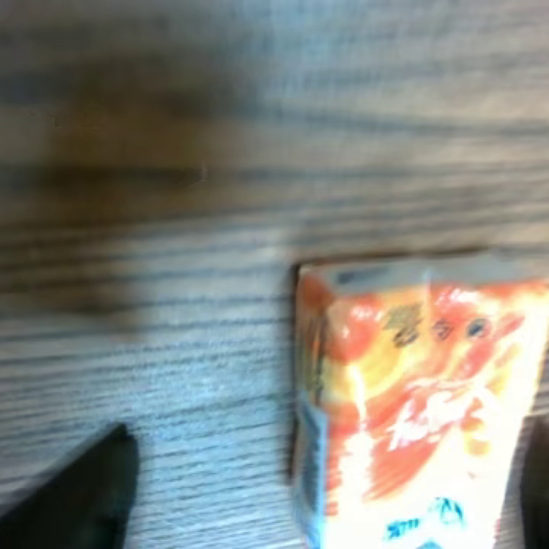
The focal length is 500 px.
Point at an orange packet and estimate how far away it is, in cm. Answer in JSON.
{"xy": [421, 328], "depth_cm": 10.2}
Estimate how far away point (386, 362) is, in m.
0.101
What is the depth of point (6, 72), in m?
0.089
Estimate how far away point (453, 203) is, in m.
0.120
